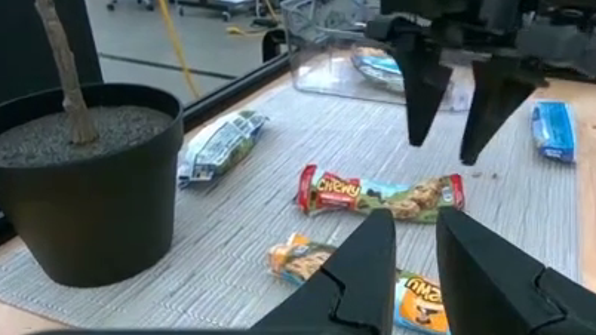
the surface at (x=570, y=174) z-depth ... 0.414 m
the surface at (x=237, y=304) z-depth ... 0.301 m
the surface at (x=77, y=221) z-depth ... 0.289 m
the surface at (x=220, y=104) z-depth ... 0.566 m
